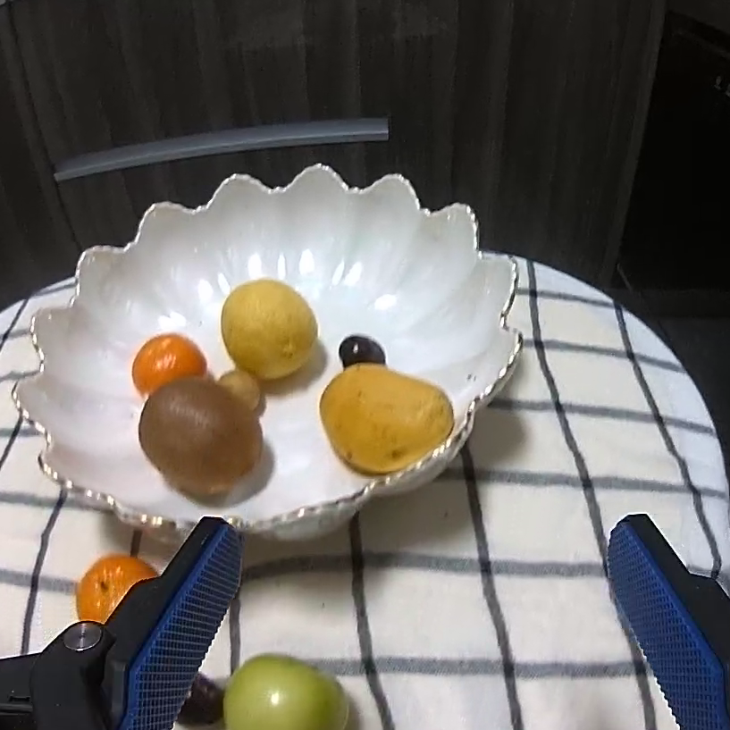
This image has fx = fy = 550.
Measuring distance in pixels from the image's bottom edge, which of the green tomato-like fruit seen at <287, 709> or the dark grape seen at <362, 349> is closer?
A) the green tomato-like fruit B) the dark grape
Answer: A) the green tomato-like fruit
From the camera's view, which of left or right makes the statement 'the kiwi lies to the ___ of the mango' untrue?
A) left B) right
Answer: B) right
If sunlight bounced off a mirror at the lemon and landed on the mango, which way in the frame would the reflected light travel, right or left?
A) left B) right
Answer: B) right
Suppose the picture is rotated 270 degrees clockwise. Is the kiwi then in the top or bottom half?
A) bottom B) top
Answer: A) bottom
Treating the picture as a map oriented with south at the top, which is further south: the green tomato-like fruit seen at <287, 709> or the tangerine seen at <166, 365>?
A) the tangerine B) the green tomato-like fruit
Answer: A) the tangerine
If the camera moved only as far as the kiwi is away, would it still fall short of the green tomato-like fruit seen at <287, 709>?
A) no B) yes
Answer: A) no
